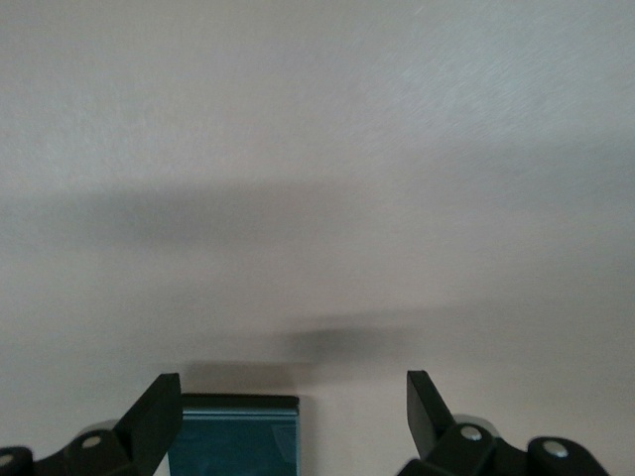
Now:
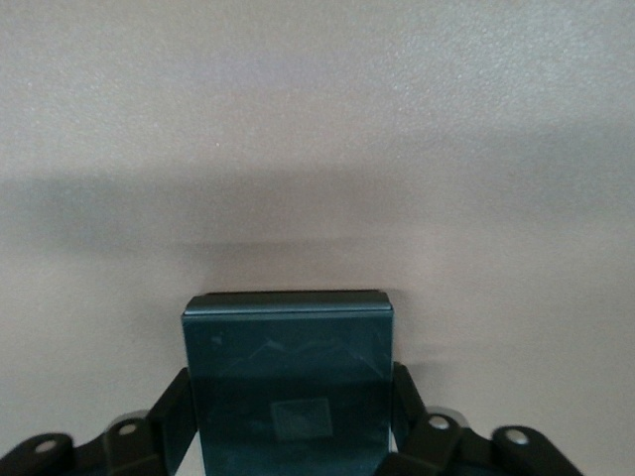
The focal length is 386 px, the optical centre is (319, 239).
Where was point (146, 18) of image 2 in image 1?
[127, 234]
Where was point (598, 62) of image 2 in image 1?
[410, 260]
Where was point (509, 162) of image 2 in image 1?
[361, 317]
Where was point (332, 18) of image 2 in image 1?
[242, 235]
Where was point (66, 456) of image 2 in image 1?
on the gripper
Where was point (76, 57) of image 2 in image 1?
[84, 256]
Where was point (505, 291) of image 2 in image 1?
[367, 395]
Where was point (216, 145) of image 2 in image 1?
[173, 307]
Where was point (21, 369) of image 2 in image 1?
[43, 447]
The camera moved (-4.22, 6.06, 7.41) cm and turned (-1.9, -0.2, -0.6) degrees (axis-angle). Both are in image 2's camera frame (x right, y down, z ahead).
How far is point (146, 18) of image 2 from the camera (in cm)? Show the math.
Same point in image 1: (127, 234)
Lens distortion: small
Without the rotation = (127, 234) rotated by (1.9, 0.2, 0.6) degrees = (129, 219)
Shift in y = 219 - 18 = 201 px
Pixels from centre = 219 - 239 = -20 px
Depth = (focal length * move down - pixels from centre * move ahead) / shift = (386 * 6.06 - (-20) * 7.41) / 201 = (2339.16 - (-148.2)) / 201 = 2487.36 / 201 = 12.4 cm
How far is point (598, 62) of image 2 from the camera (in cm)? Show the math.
Same point in image 1: (410, 260)
Lens distortion: small
Without the rotation = (410, 260) rotated by (1.9, 0.2, 0.6) degrees = (411, 248)
Shift in x = 411 - 598 = -187 px
Pixels from centre = 411 - 319 = 92 px
Depth = (focal length * move right - pixels from centre * move ahead) / shift = (386 * (-4.22) - 92 * 7.41) / (-187) = (-1628.92 - 681.72) / (-187) = -2310.64 / (-187) = 12.4 cm
